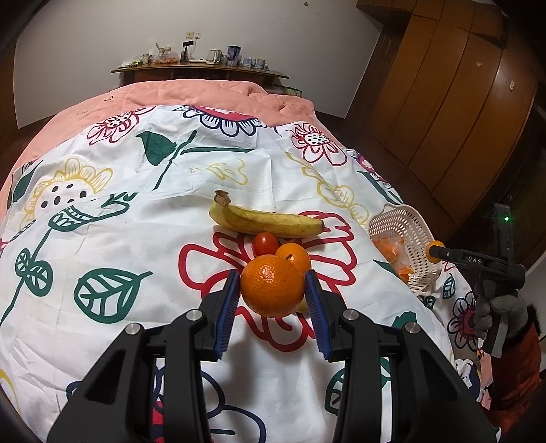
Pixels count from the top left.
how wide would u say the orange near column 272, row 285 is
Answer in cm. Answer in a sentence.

The true width of the orange near column 272, row 285 is 4 cm.

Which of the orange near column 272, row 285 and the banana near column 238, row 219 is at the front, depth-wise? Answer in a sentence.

The nearer to the camera, of the orange near column 272, row 285 and the banana near column 238, row 219, is the orange.

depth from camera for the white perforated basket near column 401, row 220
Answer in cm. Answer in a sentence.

From the lens, the white perforated basket near column 401, row 220 is about 38 cm away.

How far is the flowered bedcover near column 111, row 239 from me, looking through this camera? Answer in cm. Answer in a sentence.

The flowered bedcover near column 111, row 239 has a depth from the camera of 14 cm.

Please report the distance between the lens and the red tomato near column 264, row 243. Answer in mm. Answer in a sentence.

Seen from the camera, the red tomato near column 264, row 243 lies at a depth of 211 mm.

